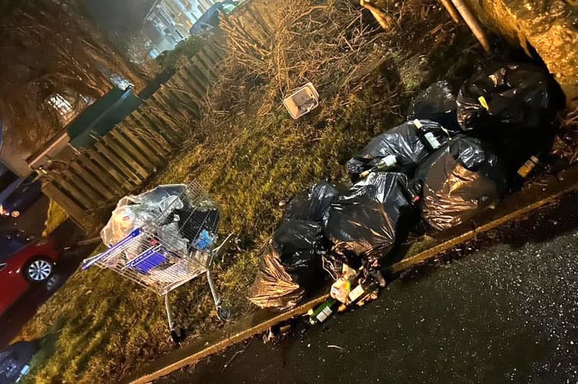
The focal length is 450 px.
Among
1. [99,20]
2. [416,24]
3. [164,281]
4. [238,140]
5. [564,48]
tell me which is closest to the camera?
[564,48]

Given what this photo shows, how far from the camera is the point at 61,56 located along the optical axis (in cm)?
1286

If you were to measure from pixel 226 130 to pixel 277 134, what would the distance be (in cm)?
170

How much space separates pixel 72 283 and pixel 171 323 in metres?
4.29

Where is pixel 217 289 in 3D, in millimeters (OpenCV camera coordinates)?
(-737, 1016, 4715)

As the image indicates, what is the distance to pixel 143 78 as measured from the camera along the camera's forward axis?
39.1 feet

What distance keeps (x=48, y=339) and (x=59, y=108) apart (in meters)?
9.57

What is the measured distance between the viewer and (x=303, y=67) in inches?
237

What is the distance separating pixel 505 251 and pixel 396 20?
3334 mm

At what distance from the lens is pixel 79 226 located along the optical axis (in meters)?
9.11

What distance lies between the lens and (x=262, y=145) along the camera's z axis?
5.96 meters

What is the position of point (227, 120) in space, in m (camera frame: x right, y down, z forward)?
(-1.01, -1.18, 7.46)

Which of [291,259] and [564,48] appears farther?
[291,259]

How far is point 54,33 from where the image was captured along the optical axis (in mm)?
12531

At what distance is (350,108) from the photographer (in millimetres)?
5055

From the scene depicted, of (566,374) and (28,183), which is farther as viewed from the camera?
(28,183)

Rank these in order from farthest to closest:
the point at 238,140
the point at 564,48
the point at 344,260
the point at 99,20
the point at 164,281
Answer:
the point at 99,20, the point at 238,140, the point at 164,281, the point at 344,260, the point at 564,48

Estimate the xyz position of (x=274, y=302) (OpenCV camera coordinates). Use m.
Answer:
(-0.12, 0.93, 3.85)

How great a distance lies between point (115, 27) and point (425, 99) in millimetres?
14578

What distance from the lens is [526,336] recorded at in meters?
2.66

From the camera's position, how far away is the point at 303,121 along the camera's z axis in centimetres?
556

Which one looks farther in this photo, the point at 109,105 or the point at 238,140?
the point at 109,105

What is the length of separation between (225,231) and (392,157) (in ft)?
7.50
